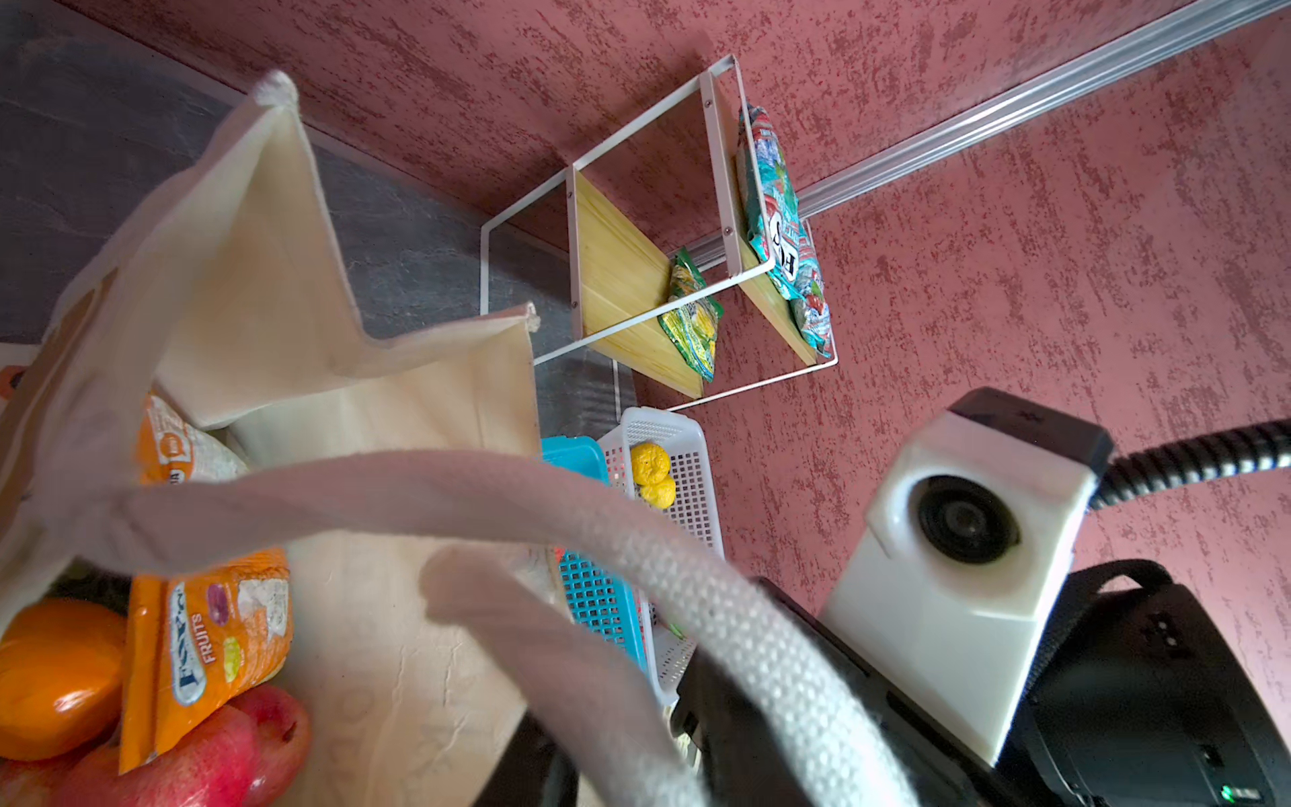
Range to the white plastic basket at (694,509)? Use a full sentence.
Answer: The white plastic basket at (694,509) has a depth from the camera of 786 millimeters.
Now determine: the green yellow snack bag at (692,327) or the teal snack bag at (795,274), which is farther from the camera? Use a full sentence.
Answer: Of the green yellow snack bag at (692,327) and the teal snack bag at (795,274), the more remote from the camera is the green yellow snack bag.
